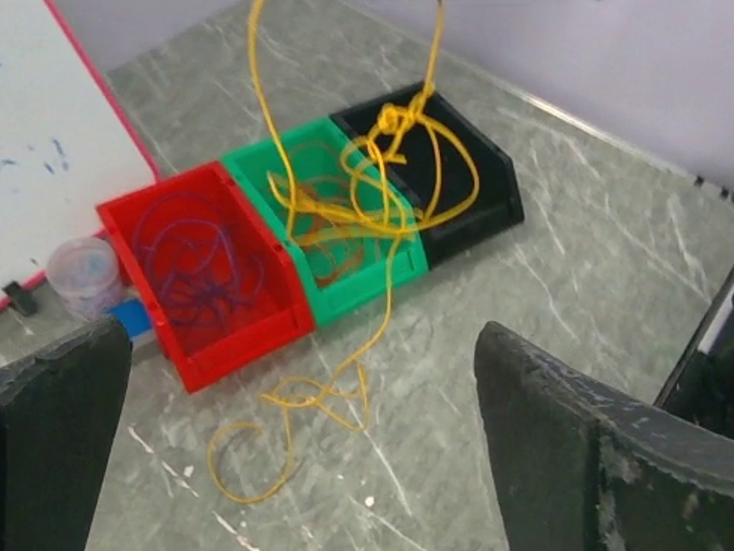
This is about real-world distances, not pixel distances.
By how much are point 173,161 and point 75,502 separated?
626mm

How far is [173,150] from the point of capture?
706 millimetres

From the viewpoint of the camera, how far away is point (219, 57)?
81.4 centimetres

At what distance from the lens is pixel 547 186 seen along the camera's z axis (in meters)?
0.723

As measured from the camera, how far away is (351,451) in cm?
52.4

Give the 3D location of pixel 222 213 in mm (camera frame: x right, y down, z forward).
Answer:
(-138, -59, 611)

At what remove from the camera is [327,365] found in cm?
56.7

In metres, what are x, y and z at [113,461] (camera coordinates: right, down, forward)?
(-0.199, 0.146, 0.499)

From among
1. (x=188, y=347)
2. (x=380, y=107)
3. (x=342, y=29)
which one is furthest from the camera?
(x=342, y=29)

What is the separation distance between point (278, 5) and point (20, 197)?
50.7cm

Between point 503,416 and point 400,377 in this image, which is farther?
point 400,377

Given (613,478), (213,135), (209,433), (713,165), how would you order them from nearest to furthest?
(613,478) → (209,433) → (213,135) → (713,165)

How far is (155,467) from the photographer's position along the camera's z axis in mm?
500

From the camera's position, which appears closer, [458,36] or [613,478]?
[613,478]

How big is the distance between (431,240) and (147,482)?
0.316 m

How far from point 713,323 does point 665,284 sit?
5.5cm

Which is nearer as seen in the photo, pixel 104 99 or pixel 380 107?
pixel 104 99

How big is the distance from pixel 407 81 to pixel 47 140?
17.39 inches

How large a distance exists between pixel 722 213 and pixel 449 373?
37.7 centimetres

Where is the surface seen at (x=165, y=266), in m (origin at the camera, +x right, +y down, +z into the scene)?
(-0.190, -0.009, 0.599)

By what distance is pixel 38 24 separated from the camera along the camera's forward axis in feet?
1.755

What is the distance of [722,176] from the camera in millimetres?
787

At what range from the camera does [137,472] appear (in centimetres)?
49.6
